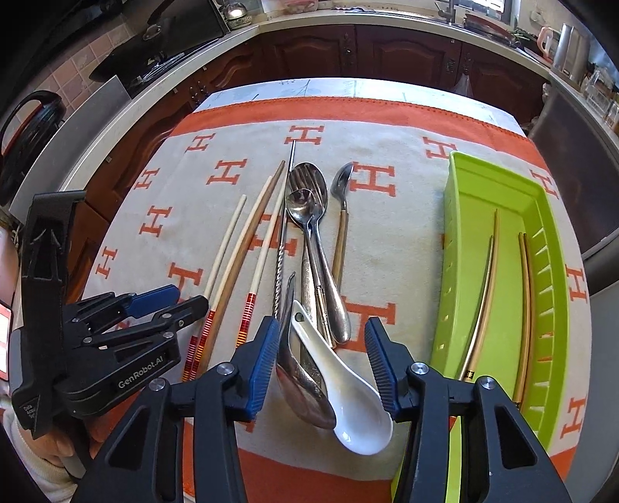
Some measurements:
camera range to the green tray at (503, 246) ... 18 cm
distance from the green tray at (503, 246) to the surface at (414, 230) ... 10 cm
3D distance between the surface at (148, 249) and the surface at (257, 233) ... 15 cm
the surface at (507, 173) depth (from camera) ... 17 cm
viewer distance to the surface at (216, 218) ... 23 cm
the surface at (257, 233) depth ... 22 cm
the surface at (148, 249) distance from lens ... 23 cm
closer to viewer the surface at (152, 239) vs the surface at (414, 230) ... the surface at (414, 230)
